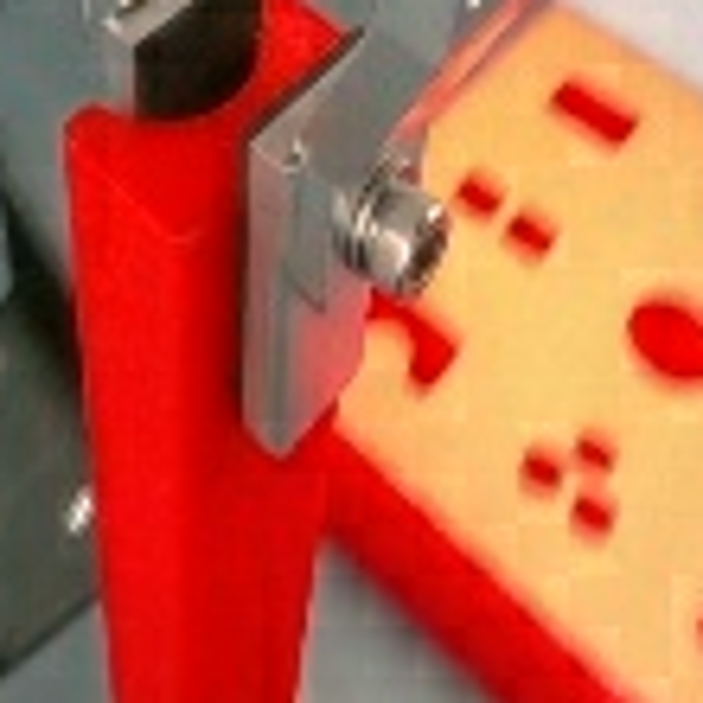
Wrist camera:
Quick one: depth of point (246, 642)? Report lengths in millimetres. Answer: 198 mm
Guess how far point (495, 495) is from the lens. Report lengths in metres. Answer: 0.348 m
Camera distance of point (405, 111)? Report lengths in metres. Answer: 0.118 m
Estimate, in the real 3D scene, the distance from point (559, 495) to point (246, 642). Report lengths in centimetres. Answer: 17.9 cm
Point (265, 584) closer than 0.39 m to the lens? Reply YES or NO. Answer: YES
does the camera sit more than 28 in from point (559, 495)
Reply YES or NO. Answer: NO
